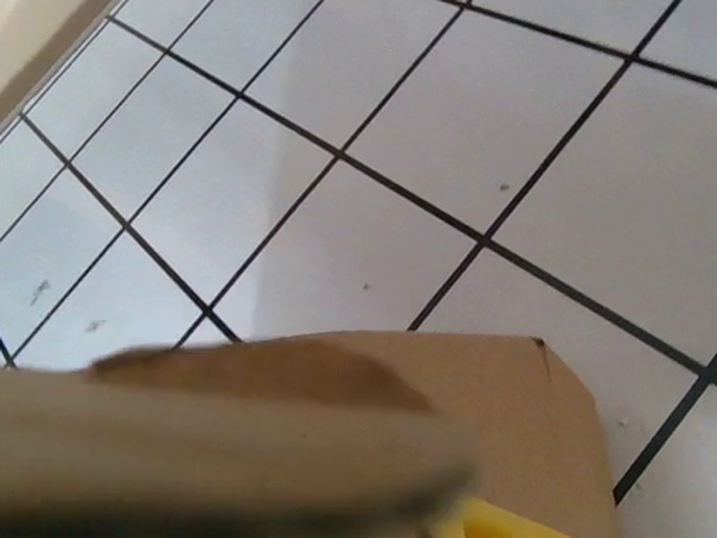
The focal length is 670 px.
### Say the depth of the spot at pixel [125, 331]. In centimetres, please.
It's about 35.5 centimetres away.

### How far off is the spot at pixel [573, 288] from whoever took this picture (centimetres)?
About 24.2 centimetres.

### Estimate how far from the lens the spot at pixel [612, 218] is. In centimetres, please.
The depth is 24.7 centimetres.

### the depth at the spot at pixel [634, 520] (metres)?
0.197 metres, roughly.

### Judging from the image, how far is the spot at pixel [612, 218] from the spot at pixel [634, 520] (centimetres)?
About 10.8 centimetres.

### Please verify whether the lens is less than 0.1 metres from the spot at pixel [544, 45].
no

